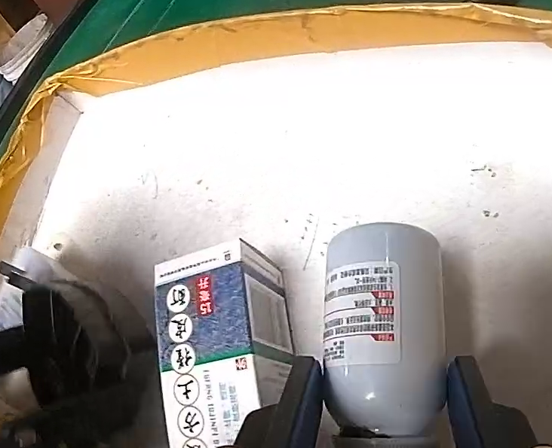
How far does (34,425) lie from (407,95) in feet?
0.59

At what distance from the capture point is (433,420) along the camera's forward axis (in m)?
0.10

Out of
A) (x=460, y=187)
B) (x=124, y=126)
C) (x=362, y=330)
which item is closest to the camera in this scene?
(x=362, y=330)

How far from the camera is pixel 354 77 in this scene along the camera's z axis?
7.39 inches

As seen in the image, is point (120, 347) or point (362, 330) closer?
point (362, 330)

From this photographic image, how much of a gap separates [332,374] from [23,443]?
9.3 centimetres

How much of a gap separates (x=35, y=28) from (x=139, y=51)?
181.7 cm

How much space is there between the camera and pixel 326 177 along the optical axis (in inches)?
7.12

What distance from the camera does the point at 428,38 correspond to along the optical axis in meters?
0.16

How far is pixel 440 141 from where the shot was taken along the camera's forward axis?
16.6cm

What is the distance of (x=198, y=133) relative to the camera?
0.22 metres

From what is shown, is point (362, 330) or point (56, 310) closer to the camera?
point (362, 330)

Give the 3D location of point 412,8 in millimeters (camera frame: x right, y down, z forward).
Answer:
(47, -81, 153)

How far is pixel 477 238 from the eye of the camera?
14.7 cm

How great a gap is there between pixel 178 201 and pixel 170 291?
0.07 m

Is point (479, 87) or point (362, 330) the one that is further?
point (479, 87)

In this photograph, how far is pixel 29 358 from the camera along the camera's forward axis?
0.17 m

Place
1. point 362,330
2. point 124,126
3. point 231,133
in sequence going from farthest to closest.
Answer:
1. point 124,126
2. point 231,133
3. point 362,330

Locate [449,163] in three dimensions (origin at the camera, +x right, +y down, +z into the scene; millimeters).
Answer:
(63, -23, 161)

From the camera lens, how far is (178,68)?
216mm

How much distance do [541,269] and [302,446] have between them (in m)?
0.10

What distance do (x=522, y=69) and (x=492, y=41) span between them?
0.02 meters

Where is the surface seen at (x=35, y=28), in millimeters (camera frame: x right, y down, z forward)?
(-1024, -783, 1597)
